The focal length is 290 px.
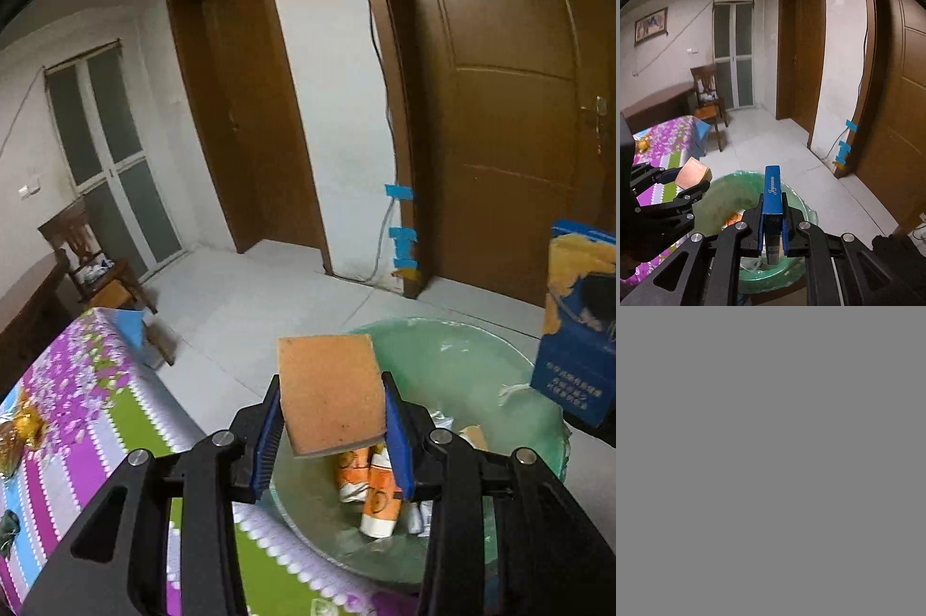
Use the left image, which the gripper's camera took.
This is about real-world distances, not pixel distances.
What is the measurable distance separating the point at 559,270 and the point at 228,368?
1328 millimetres

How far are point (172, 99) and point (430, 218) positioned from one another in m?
1.91

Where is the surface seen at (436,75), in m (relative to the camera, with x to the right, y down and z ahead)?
(0.489, -0.945, 0.801)

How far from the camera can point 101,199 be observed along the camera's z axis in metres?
1.71

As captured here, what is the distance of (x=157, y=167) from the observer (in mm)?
1946

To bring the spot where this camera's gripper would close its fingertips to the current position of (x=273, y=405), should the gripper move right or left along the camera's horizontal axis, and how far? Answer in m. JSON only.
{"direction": "left", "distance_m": 0.023}

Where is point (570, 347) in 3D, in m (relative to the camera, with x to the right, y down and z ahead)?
(0.118, 0.018, 0.091)

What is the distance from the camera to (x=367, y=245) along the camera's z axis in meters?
1.36

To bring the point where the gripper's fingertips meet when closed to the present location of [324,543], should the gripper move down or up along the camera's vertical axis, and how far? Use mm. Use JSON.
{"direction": "down", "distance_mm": 123}

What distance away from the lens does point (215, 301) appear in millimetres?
1738

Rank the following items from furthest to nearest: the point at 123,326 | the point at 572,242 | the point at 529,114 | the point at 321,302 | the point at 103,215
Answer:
the point at 103,215 → the point at 321,302 → the point at 529,114 → the point at 123,326 → the point at 572,242

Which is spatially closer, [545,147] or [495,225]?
[545,147]

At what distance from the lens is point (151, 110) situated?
5.493ft

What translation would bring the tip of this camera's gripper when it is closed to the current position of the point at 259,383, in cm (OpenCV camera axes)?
(-22.1, 27.7, 105.9)

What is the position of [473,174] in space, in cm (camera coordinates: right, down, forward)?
(68.4, -57.1, 99.2)

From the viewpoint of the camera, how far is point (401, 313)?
4.291 ft

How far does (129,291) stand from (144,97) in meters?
1.55

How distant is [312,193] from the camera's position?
1366mm

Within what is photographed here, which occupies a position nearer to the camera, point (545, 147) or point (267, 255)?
point (545, 147)

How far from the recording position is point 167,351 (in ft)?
4.84

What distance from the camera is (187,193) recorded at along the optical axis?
2.15 metres

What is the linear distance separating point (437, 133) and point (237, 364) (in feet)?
4.44

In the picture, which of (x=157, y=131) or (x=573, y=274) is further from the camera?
(x=157, y=131)

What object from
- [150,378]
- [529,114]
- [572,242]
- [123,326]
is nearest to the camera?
[572,242]

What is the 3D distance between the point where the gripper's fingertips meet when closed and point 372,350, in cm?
3.0

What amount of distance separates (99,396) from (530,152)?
140.6cm

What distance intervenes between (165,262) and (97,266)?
799 millimetres
